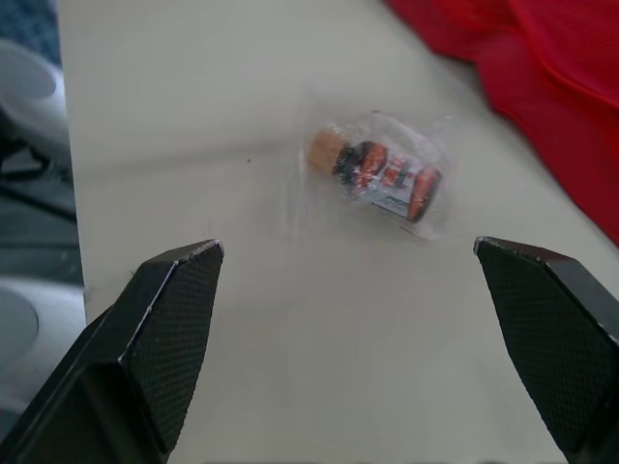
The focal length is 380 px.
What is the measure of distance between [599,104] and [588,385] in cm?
19.2

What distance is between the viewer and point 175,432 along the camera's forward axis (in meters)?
0.069

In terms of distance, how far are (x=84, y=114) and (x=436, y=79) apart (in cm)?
18.4

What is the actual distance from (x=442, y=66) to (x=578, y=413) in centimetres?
19.5

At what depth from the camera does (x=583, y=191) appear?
7.09 inches

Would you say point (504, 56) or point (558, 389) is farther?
point (504, 56)

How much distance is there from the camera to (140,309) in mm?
62

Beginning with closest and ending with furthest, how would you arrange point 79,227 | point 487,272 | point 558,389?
1. point 558,389
2. point 487,272
3. point 79,227

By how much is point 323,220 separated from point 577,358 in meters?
0.116

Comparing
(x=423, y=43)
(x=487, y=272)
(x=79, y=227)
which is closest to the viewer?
(x=487, y=272)

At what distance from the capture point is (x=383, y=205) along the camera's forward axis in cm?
17.2

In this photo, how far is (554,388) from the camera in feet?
0.228

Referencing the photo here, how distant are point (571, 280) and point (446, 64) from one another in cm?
18.1

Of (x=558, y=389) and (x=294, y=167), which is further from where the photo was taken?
(x=294, y=167)

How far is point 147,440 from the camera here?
63mm

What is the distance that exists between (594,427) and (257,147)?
15.9 centimetres

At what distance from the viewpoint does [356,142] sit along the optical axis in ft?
0.606

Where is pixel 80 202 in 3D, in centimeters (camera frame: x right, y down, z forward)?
(-10.1, -1.3, 16.6)

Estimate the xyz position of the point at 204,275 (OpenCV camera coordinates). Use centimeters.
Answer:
(-2.4, 1.0, 8.6)

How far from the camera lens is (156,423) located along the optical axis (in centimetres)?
6.3

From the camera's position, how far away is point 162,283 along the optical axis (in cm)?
6.8

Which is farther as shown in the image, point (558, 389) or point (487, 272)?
point (487, 272)

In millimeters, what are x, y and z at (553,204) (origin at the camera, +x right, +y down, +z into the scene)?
(117, -14, 180)
